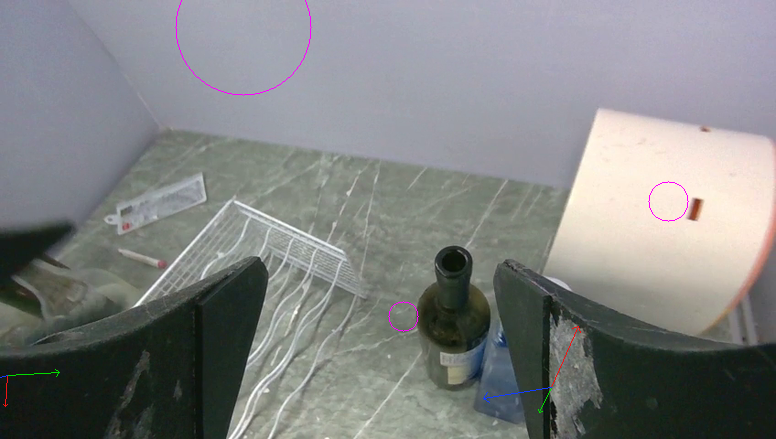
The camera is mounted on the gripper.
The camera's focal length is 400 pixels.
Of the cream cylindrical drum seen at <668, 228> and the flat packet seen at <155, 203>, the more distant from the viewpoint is the flat packet.
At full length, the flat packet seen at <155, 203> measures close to 196 millimetres.
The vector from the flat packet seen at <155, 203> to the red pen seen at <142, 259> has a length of 130 millimetres.
